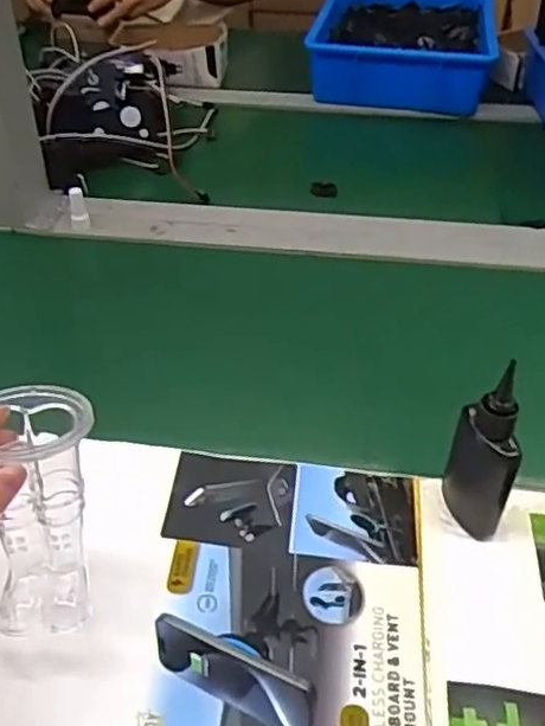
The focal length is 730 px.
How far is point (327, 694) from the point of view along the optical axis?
457 mm

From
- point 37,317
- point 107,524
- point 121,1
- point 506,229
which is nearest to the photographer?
point 107,524

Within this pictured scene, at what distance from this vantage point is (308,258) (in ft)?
2.692

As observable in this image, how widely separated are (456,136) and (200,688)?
89.8 centimetres

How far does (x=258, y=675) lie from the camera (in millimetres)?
461

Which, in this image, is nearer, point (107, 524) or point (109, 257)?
point (107, 524)

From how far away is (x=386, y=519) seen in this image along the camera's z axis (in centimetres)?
54.7

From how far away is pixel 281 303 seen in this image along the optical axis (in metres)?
0.883

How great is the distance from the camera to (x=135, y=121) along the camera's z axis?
37.50 inches

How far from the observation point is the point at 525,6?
134.6 cm

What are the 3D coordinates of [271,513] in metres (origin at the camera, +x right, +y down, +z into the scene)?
(-0.001, 0.111, 0.547)

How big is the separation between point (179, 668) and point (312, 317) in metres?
0.517

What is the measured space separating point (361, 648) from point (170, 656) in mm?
122

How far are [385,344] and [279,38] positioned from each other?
72.0 centimetres

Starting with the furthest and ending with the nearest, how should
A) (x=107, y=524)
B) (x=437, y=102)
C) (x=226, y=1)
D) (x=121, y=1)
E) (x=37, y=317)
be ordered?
(x=226, y=1)
(x=121, y=1)
(x=437, y=102)
(x=37, y=317)
(x=107, y=524)

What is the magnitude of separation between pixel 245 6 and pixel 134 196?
0.818 m

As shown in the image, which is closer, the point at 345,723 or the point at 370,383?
the point at 345,723

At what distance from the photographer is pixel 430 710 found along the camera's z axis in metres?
0.451

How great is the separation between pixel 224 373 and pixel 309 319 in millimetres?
142

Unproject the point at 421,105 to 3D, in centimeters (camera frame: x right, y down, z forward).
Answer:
(22.2, -38.4, 107.7)

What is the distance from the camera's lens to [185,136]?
3.358 feet

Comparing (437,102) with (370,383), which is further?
(437,102)

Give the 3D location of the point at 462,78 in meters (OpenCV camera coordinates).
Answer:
(0.270, -0.404, 1.024)
